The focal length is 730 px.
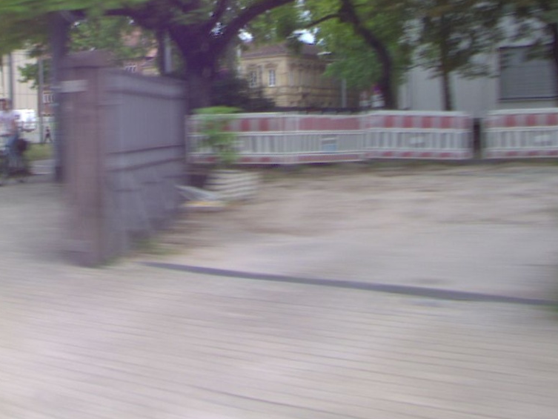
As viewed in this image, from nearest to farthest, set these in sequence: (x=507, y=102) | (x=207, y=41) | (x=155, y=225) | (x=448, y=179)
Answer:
1. (x=155, y=225)
2. (x=448, y=179)
3. (x=207, y=41)
4. (x=507, y=102)

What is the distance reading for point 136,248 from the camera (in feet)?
23.9

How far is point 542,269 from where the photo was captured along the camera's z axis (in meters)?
6.75

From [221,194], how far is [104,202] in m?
4.64

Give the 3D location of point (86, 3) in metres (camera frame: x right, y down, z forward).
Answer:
(-2.68, -2.77, 9.73)

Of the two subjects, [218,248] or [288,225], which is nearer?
[218,248]

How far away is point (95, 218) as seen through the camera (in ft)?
21.5

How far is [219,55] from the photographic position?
17.3m

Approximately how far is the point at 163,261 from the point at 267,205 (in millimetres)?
3468

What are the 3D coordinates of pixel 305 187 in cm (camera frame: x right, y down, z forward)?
(37, -35, 1172)

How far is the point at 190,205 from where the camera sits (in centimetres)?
1067

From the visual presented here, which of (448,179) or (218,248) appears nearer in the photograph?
(218,248)

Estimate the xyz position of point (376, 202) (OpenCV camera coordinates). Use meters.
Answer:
(1.24, -0.10, 10.14)

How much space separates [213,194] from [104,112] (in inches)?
185

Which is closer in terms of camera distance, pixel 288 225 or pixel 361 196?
pixel 288 225

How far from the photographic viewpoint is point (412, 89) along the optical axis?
120 ft

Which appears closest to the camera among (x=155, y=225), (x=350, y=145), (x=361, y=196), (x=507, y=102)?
(x=155, y=225)

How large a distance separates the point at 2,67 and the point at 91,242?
22.8ft

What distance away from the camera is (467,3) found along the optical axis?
22.1m

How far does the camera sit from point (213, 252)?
7501 mm

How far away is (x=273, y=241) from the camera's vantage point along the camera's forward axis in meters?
8.26

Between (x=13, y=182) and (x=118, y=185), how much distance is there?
10869mm

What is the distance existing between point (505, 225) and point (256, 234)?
2.75 meters
